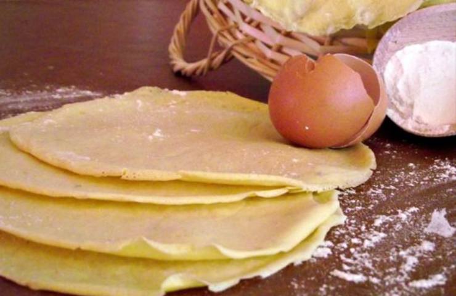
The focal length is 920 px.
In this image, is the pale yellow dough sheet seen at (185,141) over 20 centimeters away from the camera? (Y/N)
Y
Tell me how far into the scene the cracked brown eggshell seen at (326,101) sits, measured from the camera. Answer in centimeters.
38.0 centimeters
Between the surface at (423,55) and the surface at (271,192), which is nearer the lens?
The surface at (271,192)
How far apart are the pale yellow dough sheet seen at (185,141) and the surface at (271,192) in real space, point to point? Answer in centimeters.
5.7 centimeters
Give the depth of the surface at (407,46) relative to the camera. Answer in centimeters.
42.5 centimeters
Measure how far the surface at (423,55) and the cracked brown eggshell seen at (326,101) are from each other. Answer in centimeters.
7.2 centimeters
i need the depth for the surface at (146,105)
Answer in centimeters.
44.2 centimeters
